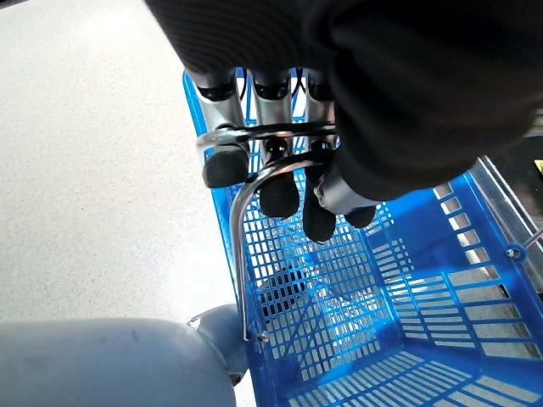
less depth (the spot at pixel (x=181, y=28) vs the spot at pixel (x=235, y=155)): the spot at pixel (x=181, y=28)
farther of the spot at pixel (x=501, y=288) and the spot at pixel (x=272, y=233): the spot at pixel (x=272, y=233)
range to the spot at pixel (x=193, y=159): 46.8 centimeters
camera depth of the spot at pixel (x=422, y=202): 35.4 centimeters
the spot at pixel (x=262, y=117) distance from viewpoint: 14.8 centimeters
